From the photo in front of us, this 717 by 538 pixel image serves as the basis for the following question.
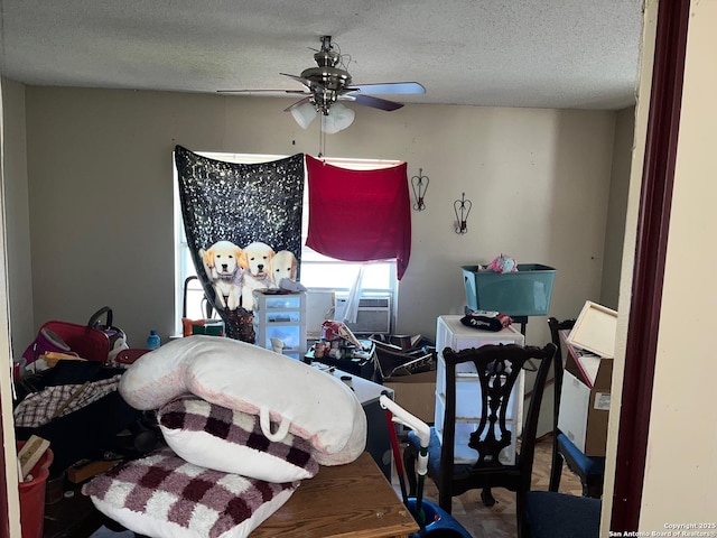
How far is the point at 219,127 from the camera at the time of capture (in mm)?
3639

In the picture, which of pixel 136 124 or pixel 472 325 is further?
pixel 136 124

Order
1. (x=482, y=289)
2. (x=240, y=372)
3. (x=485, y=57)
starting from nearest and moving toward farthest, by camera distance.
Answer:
(x=240, y=372) < (x=485, y=57) < (x=482, y=289)

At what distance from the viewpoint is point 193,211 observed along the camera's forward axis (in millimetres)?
3574

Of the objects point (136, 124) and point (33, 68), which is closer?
point (33, 68)

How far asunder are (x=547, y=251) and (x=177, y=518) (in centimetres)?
355

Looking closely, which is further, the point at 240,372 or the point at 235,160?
the point at 235,160

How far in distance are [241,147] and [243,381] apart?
287 cm

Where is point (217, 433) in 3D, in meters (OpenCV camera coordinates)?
(-0.29, 0.34, 1.08)

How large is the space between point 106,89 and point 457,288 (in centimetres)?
286

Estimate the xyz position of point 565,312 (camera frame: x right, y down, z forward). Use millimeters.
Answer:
(1623, 339, 4059)

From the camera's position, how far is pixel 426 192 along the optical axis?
3842mm

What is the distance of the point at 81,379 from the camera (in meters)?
1.53

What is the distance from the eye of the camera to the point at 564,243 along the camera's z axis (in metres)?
4.00

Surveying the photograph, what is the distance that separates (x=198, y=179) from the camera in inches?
140

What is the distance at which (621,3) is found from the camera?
189cm

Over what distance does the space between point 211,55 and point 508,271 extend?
2242 millimetres

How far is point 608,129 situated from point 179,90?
3.13 metres

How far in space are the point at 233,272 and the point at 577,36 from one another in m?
2.55

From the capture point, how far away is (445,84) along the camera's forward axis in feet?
10.4

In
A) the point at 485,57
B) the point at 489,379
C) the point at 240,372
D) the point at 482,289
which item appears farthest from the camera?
the point at 482,289

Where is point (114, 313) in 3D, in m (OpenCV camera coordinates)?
(-1.75, 0.32, 3.70)

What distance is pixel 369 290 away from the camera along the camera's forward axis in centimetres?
401
